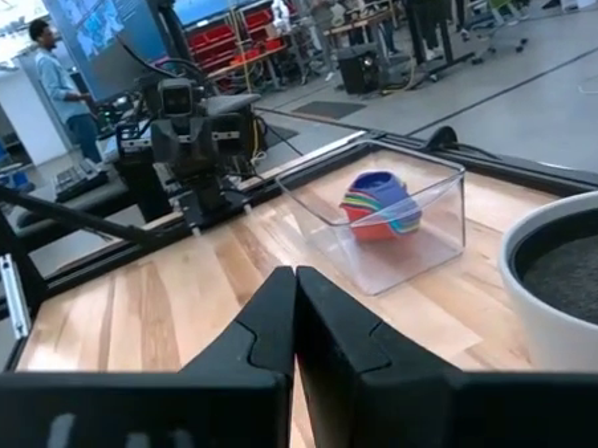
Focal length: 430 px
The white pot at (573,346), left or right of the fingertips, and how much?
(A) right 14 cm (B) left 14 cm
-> (A)
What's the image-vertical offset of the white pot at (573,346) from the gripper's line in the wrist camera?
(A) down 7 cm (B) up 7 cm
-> (A)
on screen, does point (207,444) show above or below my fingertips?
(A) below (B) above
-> (A)
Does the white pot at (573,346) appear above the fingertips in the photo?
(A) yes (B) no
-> (B)
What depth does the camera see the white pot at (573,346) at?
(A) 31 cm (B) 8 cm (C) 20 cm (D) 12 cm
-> (C)
